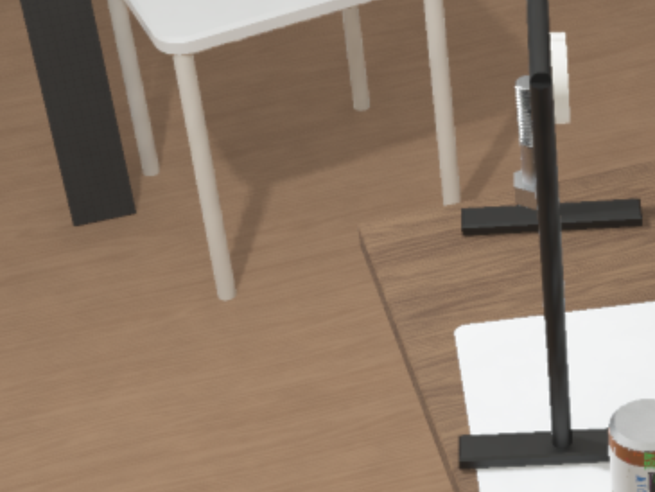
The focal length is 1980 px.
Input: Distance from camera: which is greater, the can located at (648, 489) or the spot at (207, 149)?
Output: spot at (207, 149)
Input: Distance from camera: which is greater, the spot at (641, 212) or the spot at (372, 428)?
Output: spot at (372, 428)
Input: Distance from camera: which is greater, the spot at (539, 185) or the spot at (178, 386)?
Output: spot at (178, 386)
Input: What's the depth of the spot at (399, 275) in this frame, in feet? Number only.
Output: 5.7
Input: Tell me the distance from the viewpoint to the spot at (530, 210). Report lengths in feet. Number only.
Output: 5.8
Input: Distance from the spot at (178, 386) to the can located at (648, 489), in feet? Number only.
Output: 5.2
